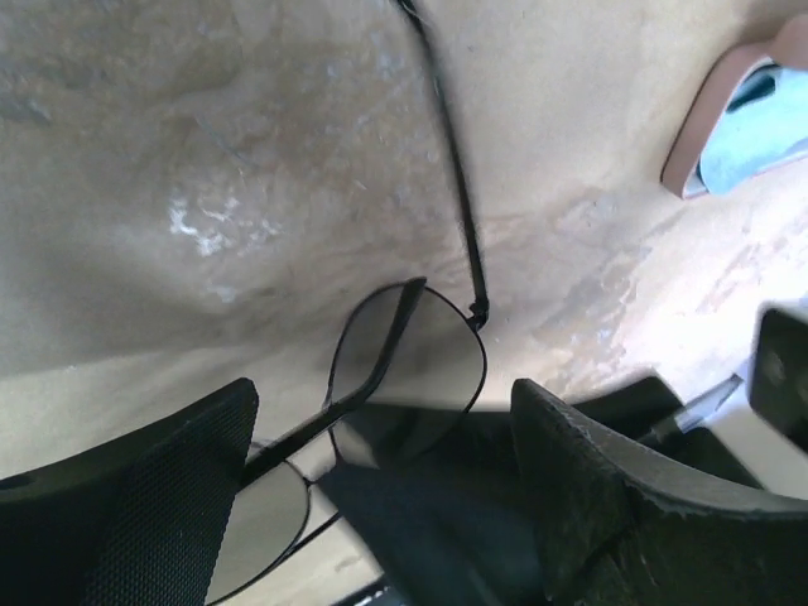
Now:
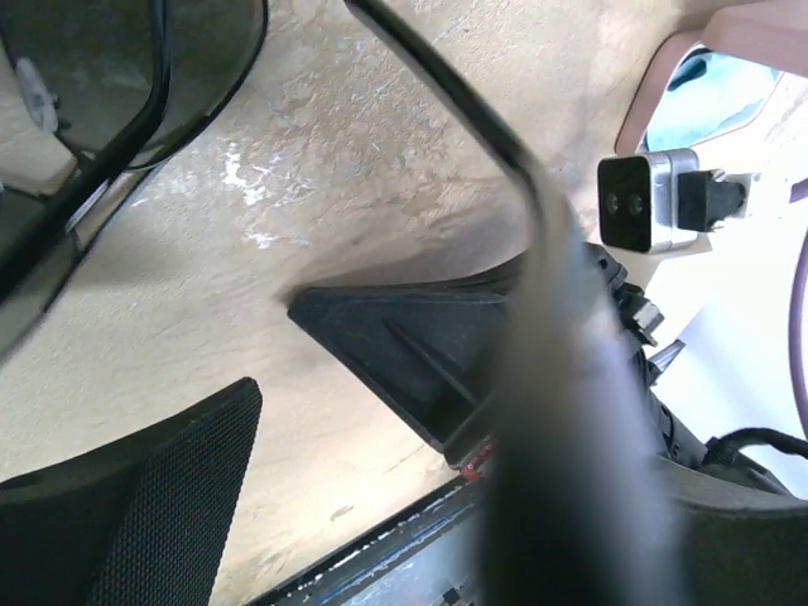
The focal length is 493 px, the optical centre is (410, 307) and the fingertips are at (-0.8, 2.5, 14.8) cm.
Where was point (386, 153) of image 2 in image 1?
[375, 191]
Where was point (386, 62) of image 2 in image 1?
[368, 88]
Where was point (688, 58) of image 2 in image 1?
[752, 75]
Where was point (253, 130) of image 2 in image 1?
[200, 172]
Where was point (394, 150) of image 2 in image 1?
[385, 188]
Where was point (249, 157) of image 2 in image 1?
[198, 202]
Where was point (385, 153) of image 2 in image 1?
[374, 192]
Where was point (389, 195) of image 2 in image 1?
[382, 238]
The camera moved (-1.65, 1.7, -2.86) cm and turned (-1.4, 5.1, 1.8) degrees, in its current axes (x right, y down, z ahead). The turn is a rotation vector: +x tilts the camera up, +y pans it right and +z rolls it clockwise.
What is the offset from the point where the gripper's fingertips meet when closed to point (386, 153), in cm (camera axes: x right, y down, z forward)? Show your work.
In image 1: (375, 191)
Lens distortion: small
With the camera's turn undone = (375, 191) rotated by (1.4, -5.1, -1.8) degrees = (326, 179)
Parallax in x = 326 − 386 = -60 px
Pixels from centre = 326 − 410 = -84 px
Depth = (focal length × move right − pixels from centre × move ahead) / parallax = (493 × (-1.65) − (-84) × (-2.86)) / (-60) = (-813.45 − 240.24) / (-60) = -1053.69 / (-60) = 17.6 cm
Right of the camera = (x − centre x) × depth / focal length = (386 − 410) × 17.6 / 493 = -0.9 cm
Down from the camera = (y − centre y) × depth / focal length = (153 − 307) × 17.6 / 493 = -5.5 cm
From the fingertips = (right, down, depth) − fingertips = (-0.9, -5.5, 17.6) − (-0.8, 2.5, 14.8) = (-0.1, -8.0, 2.8) cm
Would closing now pinch that exact spot? no
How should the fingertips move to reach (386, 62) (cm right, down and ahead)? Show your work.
In image 1: (368, 88)
Lens distortion: small
With the camera's turn undone = (368, 88) rotated by (1.4, -5.1, -1.8) degrees = (315, 73)
Parallax in x = 315 − 386 = -71 px
Pixels from centre = 315 − 410 = -95 px
Depth = (focal length × move right − pixels from centre × move ahead) / parallax = (493 × (-1.65) − (-95) × (-2.86)) / (-71) = (-813.45 − 271.7) / (-71) = -1085.15 / (-71) = 15.3 cm
Right of the camera = (x − centre x) × depth / focal length = (386 − 410) × 15.3 / 493 = -0.7 cm
Down from the camera = (y − centre y) × depth / focal length = (62 − 307) × 15.3 / 493 = -7.6 cm
From the fingertips = (right, down, depth) − fingertips = (-0.7, -7.6, 15.3) − (-0.8, 2.5, 14.8) = (0.1, -10.1, 0.5) cm
Would closing now pinch that exact spot? no
